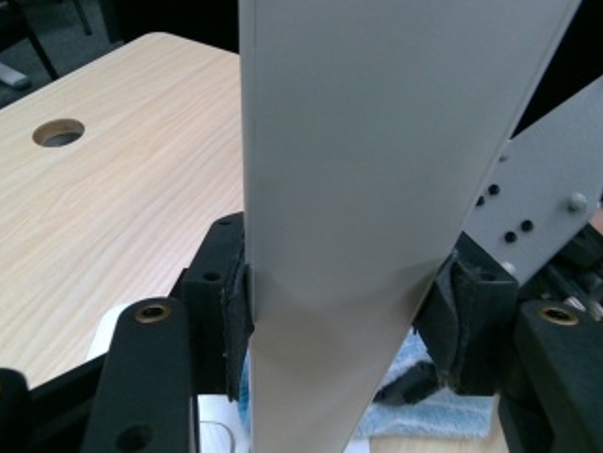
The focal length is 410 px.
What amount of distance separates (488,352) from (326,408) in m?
0.073

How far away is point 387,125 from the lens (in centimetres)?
6.5

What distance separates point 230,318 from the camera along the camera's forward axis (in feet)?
0.251

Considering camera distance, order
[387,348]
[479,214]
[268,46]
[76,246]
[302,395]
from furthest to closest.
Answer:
[76,246]
[479,214]
[302,395]
[387,348]
[268,46]

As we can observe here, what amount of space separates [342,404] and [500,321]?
74 mm

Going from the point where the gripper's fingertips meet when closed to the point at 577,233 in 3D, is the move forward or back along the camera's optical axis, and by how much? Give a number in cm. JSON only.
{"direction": "forward", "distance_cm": 2.9}

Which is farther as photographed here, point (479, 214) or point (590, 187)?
point (479, 214)

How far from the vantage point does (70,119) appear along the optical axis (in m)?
0.434

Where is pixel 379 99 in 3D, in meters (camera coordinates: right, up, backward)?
(0.012, 0.019, -0.062)

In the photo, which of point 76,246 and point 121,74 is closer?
point 76,246

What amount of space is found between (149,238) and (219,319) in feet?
0.919

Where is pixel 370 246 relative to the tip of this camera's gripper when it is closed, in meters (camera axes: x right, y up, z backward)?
(0.005, 0.004, 0.032)

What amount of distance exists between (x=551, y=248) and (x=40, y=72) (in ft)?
6.490

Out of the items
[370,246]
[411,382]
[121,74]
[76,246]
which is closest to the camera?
[370,246]

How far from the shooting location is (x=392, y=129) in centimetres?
6.5

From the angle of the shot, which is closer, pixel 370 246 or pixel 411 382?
pixel 370 246

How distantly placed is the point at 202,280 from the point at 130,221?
0.975ft

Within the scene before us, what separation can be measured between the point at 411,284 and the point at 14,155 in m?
0.434

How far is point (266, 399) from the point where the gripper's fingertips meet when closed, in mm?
53

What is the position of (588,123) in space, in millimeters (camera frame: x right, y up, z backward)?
(107, 38, -153)

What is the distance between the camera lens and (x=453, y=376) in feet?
0.258

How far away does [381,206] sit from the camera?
7.5cm

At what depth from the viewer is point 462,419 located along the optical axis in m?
0.237

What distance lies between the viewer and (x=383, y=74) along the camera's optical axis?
0.196 ft

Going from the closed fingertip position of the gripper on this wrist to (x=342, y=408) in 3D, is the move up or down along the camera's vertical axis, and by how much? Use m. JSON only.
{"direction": "down", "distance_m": 0.052}

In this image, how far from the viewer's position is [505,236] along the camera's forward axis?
0.517ft

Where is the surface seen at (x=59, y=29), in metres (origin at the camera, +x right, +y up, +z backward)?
(-1.122, 0.913, -1.869)
